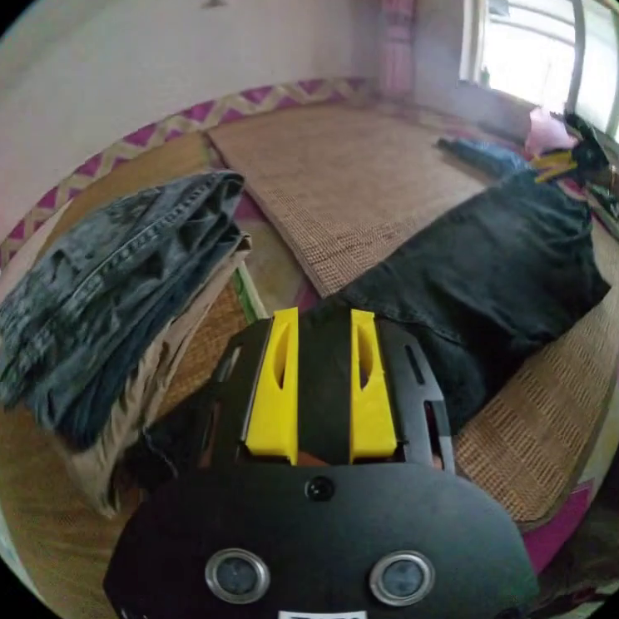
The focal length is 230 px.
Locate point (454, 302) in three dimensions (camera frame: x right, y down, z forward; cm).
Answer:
(18.8, -1.0, 27.2)

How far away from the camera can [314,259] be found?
34.3cm

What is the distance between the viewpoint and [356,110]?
1054mm

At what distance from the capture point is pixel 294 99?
120.6 cm

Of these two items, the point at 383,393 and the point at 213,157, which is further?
the point at 213,157

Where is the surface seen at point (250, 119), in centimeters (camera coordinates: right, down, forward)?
(-35.6, -106.4, 106.4)

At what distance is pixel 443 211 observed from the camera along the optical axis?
1.336ft

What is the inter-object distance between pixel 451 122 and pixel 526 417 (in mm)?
1570

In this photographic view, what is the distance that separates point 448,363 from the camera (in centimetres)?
23.0

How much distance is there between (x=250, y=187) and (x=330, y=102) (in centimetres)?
135.6

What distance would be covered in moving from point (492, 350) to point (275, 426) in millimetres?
280

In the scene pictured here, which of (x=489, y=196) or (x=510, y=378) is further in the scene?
(x=489, y=196)

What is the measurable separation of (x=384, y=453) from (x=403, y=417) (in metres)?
0.014

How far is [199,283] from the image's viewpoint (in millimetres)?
287

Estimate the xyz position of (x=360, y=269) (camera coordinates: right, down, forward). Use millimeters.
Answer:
(73, -58, 332)

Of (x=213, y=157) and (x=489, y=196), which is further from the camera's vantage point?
(x=213, y=157)

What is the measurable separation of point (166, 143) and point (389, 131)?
3.912 feet

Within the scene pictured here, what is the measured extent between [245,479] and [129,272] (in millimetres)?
235

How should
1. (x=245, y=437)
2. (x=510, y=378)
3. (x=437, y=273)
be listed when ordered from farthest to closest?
(x=437, y=273), (x=510, y=378), (x=245, y=437)

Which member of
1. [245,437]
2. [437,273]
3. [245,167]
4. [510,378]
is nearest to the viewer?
[245,437]

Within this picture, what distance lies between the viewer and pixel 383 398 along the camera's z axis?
0.074 metres

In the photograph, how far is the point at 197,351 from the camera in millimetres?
263

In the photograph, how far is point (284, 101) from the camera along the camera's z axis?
1192 millimetres
